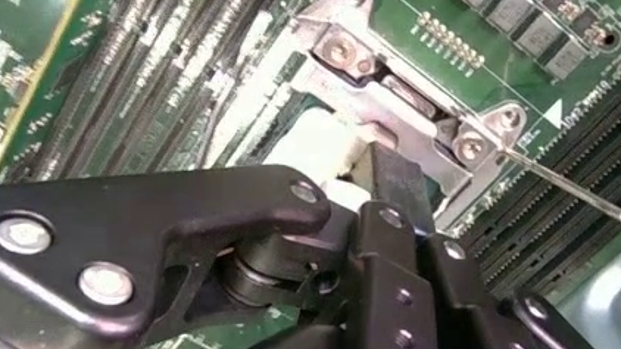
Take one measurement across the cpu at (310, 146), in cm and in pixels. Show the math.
Real span: about 2.0 cm
Edges: (289, 130), (344, 172)
Apparent span = sqrt((344 - 289)^2 + (172 - 130)^2) = 69 px
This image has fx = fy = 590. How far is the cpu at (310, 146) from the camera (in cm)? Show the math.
Depth = focal length * real span / apparent span = 590 * 2.0 / 69 = 17.1 cm
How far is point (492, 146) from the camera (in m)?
0.166
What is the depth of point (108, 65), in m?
0.158
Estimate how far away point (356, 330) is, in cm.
8.2
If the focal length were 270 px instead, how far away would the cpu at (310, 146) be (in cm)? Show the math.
Depth = focal length * real span / apparent span = 270 * 2.0 / 69 = 7.8 cm
